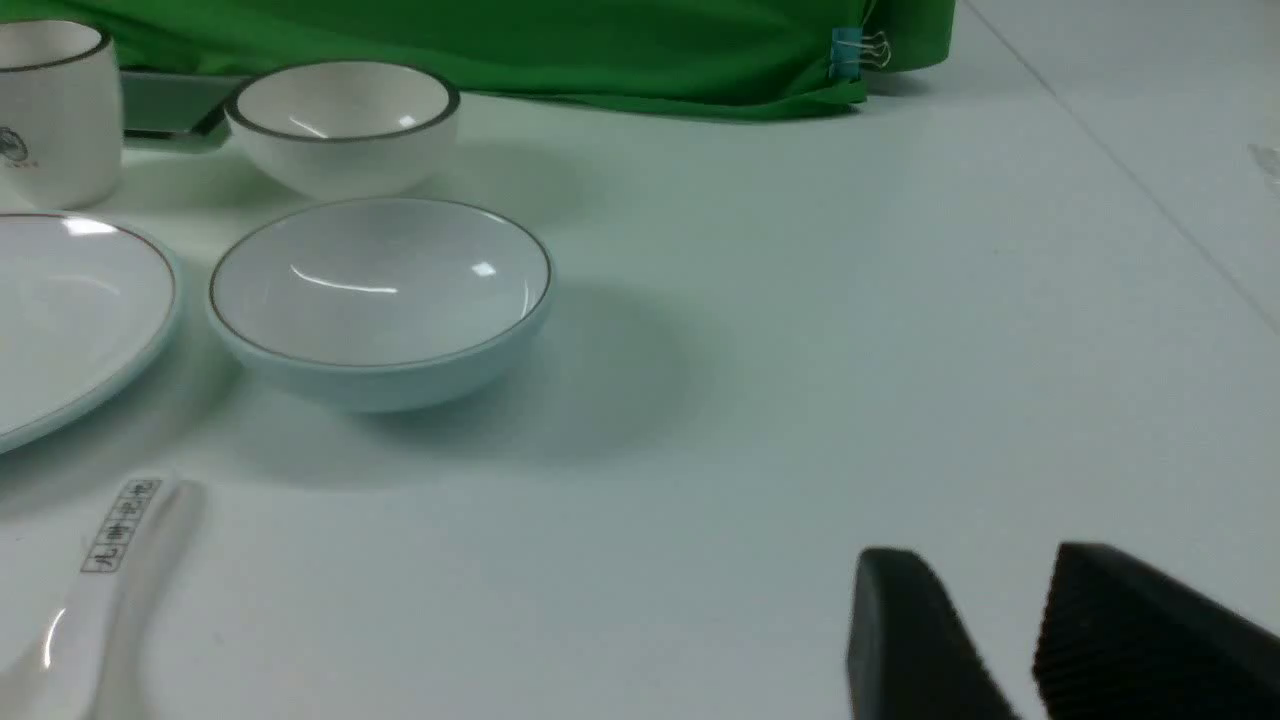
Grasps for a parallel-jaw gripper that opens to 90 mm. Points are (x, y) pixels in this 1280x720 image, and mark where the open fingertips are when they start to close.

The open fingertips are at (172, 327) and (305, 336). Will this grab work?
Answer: Yes

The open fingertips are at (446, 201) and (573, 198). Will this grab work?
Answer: No

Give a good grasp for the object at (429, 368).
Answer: [[448, 310], [600, 303]]

